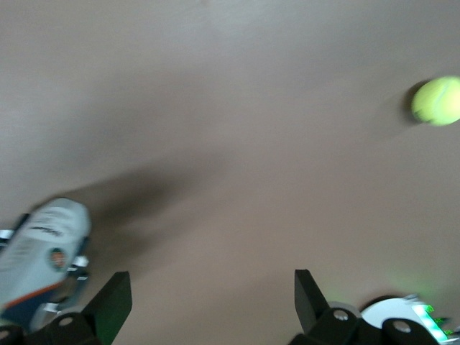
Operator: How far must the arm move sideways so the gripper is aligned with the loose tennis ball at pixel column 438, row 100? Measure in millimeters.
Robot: Just about 300 millimeters right.
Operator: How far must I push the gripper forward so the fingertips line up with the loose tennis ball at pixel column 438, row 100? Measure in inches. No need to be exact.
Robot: 9 inches ahead.
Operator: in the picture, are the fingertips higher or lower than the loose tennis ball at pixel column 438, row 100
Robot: The fingertips are lower in the picture.
